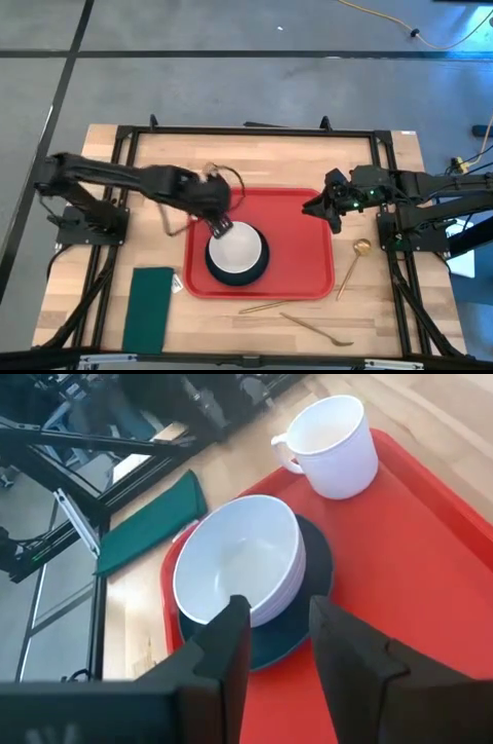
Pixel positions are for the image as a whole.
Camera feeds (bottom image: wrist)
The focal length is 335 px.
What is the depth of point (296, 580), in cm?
30.8
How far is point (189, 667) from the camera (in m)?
0.062
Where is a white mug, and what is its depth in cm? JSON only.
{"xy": [331, 446], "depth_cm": 33.8}
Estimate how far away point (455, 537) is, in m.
0.316
